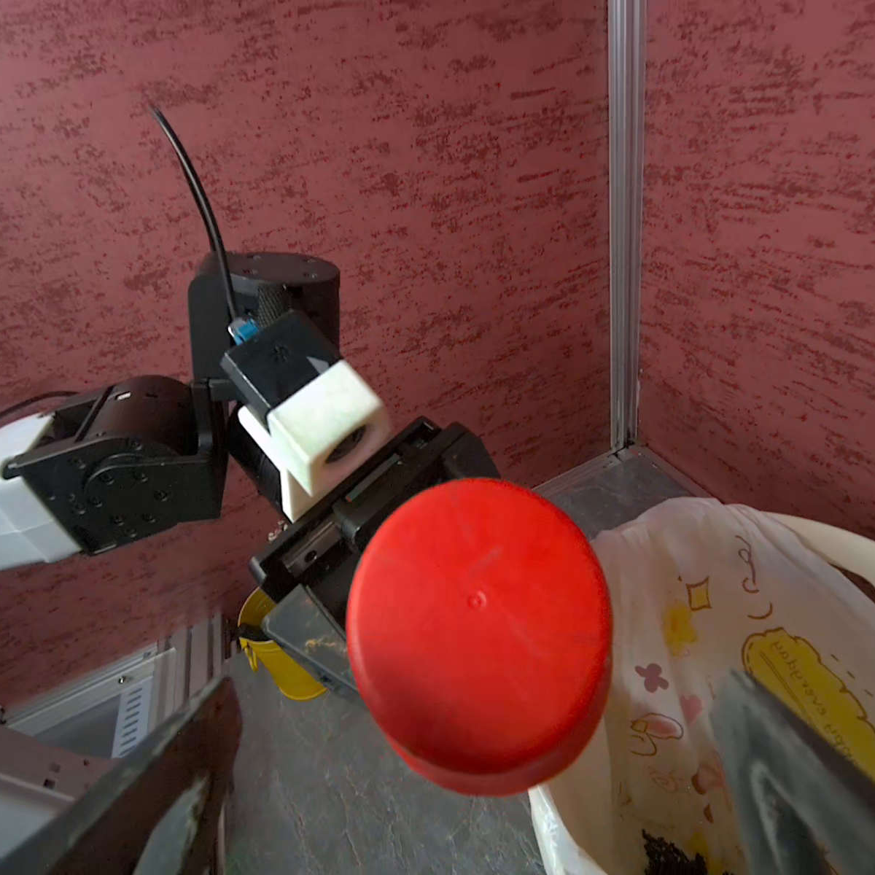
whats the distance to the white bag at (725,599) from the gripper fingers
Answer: 0.303 m
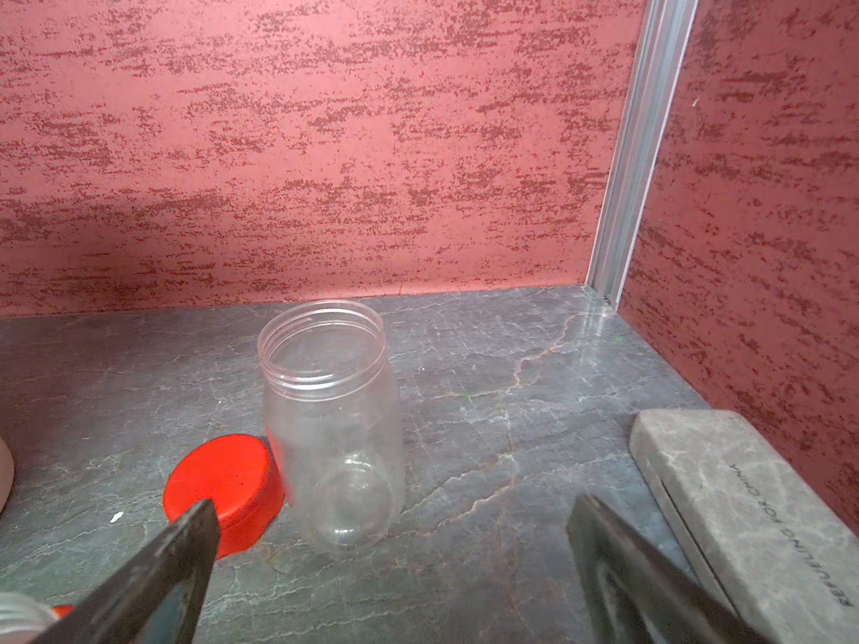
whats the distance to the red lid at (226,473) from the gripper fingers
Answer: 0.178 m
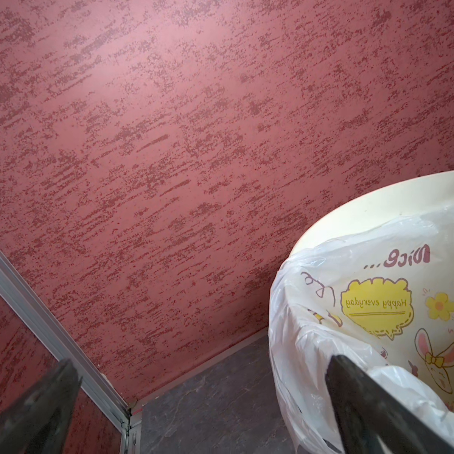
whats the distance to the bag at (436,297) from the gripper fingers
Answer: 0.370 m
